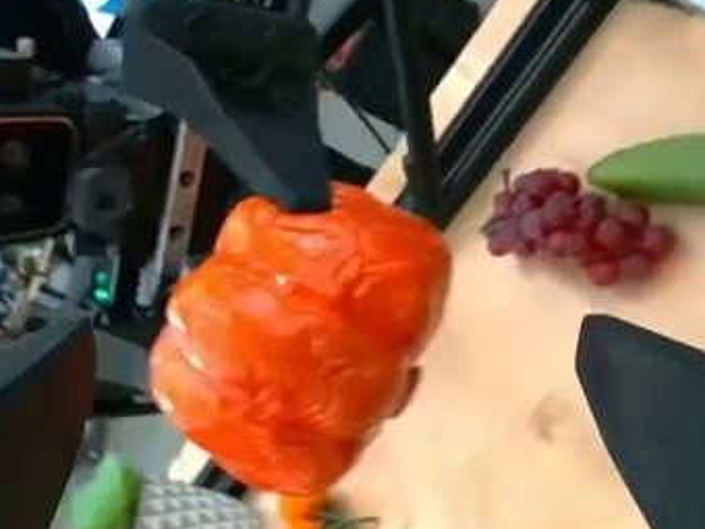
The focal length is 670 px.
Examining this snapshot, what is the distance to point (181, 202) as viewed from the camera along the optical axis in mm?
223

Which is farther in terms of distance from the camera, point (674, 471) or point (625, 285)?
point (625, 285)

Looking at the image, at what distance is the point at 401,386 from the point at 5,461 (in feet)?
0.31

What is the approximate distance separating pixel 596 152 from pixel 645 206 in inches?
3.20

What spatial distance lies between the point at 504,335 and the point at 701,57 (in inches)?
8.68

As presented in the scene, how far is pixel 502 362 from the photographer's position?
0.48m

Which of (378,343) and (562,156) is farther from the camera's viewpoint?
(562,156)

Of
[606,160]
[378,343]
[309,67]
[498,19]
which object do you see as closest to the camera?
[378,343]

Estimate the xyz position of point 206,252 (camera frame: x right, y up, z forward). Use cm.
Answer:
(-5.4, 0.5, 24.1)

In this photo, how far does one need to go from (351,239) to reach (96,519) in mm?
530

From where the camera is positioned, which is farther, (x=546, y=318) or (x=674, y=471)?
(x=546, y=318)

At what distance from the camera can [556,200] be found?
1.427ft

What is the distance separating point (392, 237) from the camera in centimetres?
15.2

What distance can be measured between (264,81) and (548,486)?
1.031 feet

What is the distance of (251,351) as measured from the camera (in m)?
0.14

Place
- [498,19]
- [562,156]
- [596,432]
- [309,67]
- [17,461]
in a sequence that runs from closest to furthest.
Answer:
[17,461] → [309,67] → [596,432] → [562,156] → [498,19]

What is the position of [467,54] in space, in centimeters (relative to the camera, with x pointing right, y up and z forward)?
(11.8, 21.9, 70.6)

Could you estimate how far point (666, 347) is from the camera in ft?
0.31

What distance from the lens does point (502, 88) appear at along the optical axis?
1.987 feet

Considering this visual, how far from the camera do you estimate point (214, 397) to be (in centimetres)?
14.5

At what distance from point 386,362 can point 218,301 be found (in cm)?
3.8

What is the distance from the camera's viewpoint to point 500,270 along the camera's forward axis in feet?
1.71

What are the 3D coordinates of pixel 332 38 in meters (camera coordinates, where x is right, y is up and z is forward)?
(-0.031, 0.341, 0.999)
